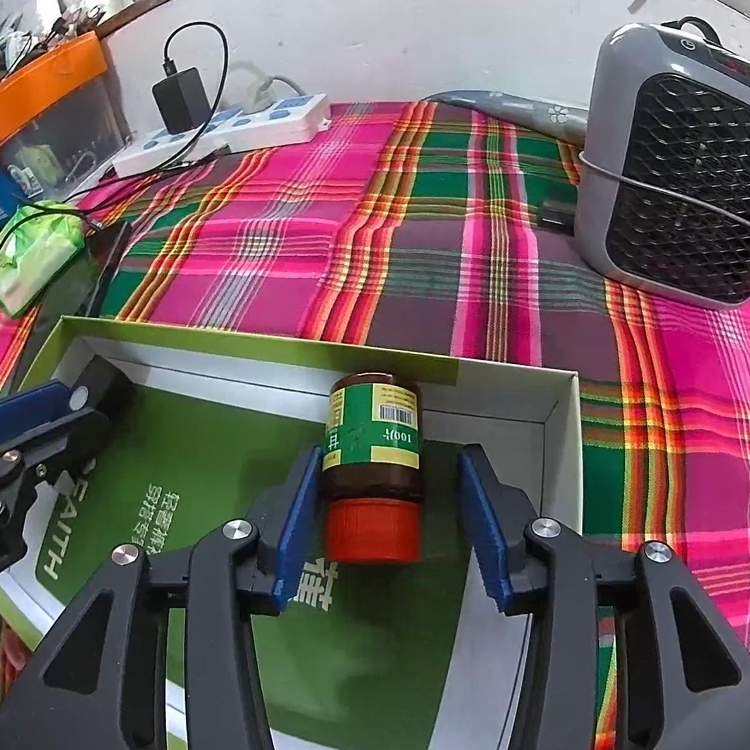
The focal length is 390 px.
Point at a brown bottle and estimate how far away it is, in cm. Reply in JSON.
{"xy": [374, 470], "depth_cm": 10.2}
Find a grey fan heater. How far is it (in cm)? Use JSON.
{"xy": [692, 173], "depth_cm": 10.6}
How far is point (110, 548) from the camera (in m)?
0.116
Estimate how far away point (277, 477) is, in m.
0.132
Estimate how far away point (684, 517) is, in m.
0.105
